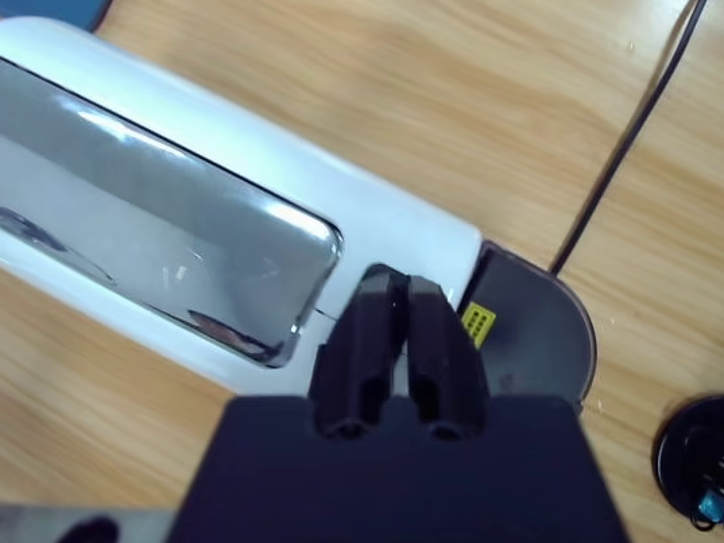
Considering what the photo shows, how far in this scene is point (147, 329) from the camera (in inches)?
5.51

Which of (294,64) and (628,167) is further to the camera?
(294,64)

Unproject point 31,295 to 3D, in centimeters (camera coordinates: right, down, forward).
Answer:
(-29.4, 2.3, 38.0)

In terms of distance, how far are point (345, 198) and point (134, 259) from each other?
0.224 ft

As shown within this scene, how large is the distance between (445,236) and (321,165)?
0.05 metres

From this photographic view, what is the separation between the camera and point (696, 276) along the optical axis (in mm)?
306

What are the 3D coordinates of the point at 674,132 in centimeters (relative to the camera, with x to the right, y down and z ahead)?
(25.3, -11.4, 31.2)

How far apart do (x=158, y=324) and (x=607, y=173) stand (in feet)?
1.09

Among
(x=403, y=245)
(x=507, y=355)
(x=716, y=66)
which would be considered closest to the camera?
(x=403, y=245)

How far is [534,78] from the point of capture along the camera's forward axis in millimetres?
328

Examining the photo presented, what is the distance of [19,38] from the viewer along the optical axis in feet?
0.49

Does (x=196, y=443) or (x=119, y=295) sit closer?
(x=119, y=295)

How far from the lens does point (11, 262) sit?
0.15m

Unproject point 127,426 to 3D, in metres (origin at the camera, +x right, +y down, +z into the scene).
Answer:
(-0.209, 0.139, 0.365)

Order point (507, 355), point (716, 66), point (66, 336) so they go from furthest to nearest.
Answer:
point (66, 336) > point (716, 66) > point (507, 355)

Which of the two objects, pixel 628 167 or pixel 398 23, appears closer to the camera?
pixel 628 167

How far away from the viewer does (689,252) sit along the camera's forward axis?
30.7cm

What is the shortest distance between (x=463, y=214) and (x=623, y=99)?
158 millimetres

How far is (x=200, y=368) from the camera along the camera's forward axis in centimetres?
14.1

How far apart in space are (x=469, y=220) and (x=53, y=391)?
40.0 cm

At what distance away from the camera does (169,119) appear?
0.14m

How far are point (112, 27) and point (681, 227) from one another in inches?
20.01

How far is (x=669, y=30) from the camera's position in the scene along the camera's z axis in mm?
314
